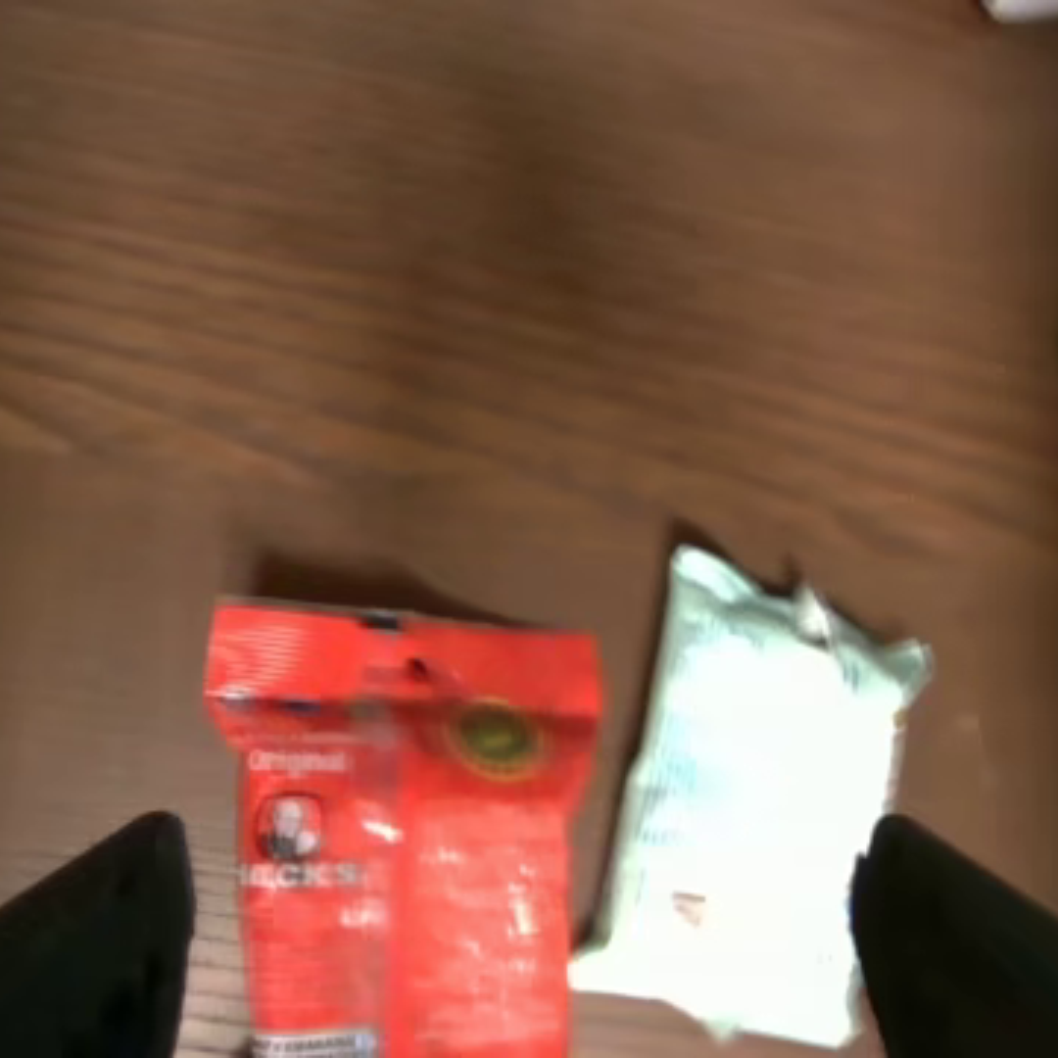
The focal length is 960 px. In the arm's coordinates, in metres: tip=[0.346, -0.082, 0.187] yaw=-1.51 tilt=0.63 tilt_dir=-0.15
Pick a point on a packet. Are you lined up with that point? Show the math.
Packet: pixel (407, 721)
Where the gripper would land, going straight down: (417, 754)
Gap right in the picture ≈ -0.002 m
Gap up in the picture ≈ 0.009 m
Picture right, in the arm's axes = (cos(yaw), sin(yaw)) = (cos(-1.51), sin(-1.51)) = (0.061, -0.998)
Picture up, in the arm's axes = (-sin(yaw), cos(yaw)) = (0.998, 0.061)
Move = gap right × picture right + gap up × picture up = -0.002 × (0.061, -0.998) + 0.009 × (0.998, 0.061) = (0.009, 0.003) m
New position = tip + move = (0.346, -0.082) + (0.009, 0.003) = (0.355, -0.079) m
Distance to move = √(0.009² + 0.003²) = 0.009 m
Lined up (within 0.02 m)? 0.009 < 0.02, so yes
